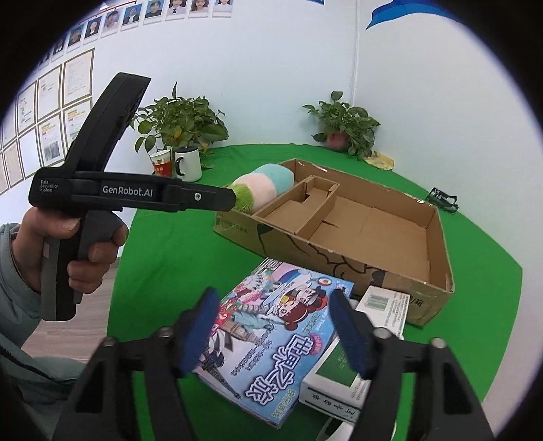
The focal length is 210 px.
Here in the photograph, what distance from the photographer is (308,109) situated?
3.639 feet

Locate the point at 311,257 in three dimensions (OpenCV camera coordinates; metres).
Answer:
(0.051, 0.033, 0.283)

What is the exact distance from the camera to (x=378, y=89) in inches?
35.28

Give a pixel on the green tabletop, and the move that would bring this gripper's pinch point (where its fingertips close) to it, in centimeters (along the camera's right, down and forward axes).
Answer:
(176, 258), offset (-17.2, 0.6, 21.1)

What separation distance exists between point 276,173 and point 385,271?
0.289 meters

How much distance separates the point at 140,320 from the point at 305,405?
0.774 feet

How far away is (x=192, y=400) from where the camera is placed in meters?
0.156

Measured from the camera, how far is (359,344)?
7.2 cm

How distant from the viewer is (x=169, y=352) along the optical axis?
0.210ft

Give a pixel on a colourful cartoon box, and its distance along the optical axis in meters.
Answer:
(272, 343), 0.172 meters

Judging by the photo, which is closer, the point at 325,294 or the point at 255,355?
the point at 255,355

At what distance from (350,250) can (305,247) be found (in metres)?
0.138

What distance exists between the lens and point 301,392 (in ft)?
0.432

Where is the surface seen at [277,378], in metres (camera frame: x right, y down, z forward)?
(0.003, 0.120, 0.144)

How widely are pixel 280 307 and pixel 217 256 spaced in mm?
181

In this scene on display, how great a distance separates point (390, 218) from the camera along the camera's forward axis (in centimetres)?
48.4

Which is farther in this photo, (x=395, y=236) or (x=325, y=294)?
(x=395, y=236)

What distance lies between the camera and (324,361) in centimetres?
14.2

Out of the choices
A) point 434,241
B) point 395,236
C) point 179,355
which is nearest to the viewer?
point 179,355

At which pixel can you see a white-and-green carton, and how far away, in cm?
(384, 305), 20.4 cm

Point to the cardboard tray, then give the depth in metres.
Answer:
(438,237), 0.323 metres
